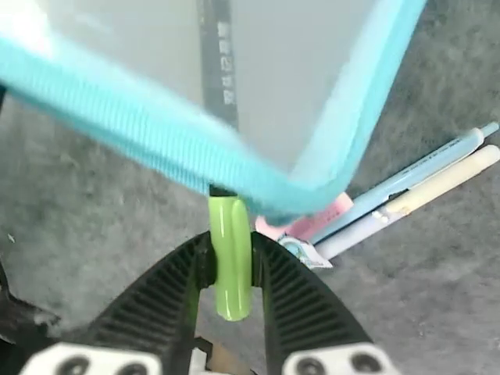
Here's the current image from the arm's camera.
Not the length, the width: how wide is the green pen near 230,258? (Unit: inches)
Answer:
0.5 in
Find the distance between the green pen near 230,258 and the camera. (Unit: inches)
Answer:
4.8 in
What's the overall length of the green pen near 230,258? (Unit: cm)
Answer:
4.6 cm
